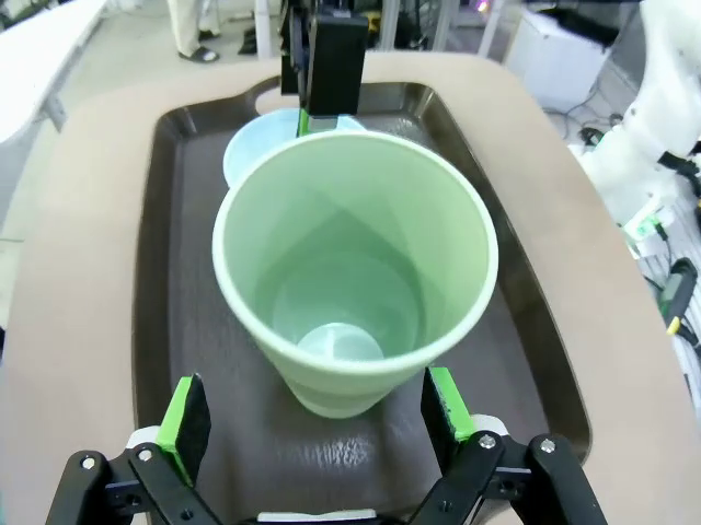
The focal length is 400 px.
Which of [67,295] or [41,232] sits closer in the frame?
[67,295]

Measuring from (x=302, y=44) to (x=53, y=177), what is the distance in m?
0.316

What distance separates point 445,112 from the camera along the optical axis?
36.5 cm

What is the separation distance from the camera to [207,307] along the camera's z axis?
27.5 cm

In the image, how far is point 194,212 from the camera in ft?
1.036

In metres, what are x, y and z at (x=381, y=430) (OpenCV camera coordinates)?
(0.025, 0.102, 0.239)

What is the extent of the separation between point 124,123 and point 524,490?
475mm

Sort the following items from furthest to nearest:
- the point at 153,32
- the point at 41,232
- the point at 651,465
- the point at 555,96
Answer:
the point at 153,32
the point at 555,96
the point at 41,232
the point at 651,465

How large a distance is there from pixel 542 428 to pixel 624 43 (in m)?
3.567

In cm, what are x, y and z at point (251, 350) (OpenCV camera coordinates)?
(-6.2, 5.4, 26.1)

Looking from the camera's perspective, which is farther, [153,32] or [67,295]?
[153,32]

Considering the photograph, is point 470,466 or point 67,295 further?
point 67,295

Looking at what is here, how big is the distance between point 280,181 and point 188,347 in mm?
176

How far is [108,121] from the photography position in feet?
1.255

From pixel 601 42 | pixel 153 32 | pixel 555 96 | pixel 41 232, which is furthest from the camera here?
pixel 153 32

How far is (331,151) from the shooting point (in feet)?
0.433

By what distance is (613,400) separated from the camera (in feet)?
0.841

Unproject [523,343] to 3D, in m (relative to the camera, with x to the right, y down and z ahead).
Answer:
(0.135, 0.055, 0.274)

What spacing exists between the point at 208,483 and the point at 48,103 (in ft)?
2.608

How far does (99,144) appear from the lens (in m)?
0.364

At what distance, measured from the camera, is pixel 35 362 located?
24.4 cm

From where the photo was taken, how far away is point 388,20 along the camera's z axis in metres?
1.627

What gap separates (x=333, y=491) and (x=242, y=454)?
61 mm
